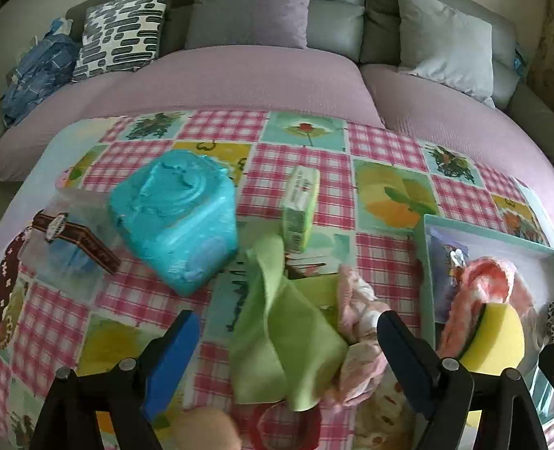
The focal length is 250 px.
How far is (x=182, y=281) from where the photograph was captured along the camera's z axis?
0.171 meters

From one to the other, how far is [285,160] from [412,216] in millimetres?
164

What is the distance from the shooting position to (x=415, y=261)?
22.1 cm

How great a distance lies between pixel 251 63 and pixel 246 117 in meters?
0.304

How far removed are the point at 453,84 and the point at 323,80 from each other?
49.6cm

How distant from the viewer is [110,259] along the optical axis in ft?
0.646

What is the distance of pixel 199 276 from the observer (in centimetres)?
18.3

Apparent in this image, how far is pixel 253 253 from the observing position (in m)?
0.187

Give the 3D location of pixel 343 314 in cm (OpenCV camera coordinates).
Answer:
(4.2, 5.6, 14.6)

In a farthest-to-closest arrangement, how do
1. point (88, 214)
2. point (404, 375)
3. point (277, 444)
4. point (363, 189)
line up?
point (363, 189) > point (88, 214) > point (277, 444) > point (404, 375)

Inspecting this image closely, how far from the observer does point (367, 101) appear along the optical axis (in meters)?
0.473

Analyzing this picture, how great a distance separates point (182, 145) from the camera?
1.041ft

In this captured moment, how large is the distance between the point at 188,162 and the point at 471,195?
366 mm

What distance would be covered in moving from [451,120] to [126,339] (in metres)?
0.687

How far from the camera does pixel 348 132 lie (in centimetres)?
34.1

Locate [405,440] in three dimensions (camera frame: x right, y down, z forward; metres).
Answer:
(0.102, 0.170, 0.122)

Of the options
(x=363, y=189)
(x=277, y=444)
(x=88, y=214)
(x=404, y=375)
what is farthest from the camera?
(x=363, y=189)

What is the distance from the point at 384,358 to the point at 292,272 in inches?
4.29

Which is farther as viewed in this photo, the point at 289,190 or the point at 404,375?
the point at 289,190

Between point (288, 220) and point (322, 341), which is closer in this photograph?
point (322, 341)

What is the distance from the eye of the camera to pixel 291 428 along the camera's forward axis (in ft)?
0.447

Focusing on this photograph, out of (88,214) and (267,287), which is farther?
(88,214)

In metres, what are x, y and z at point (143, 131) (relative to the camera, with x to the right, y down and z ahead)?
(-0.215, -0.155, 0.343)
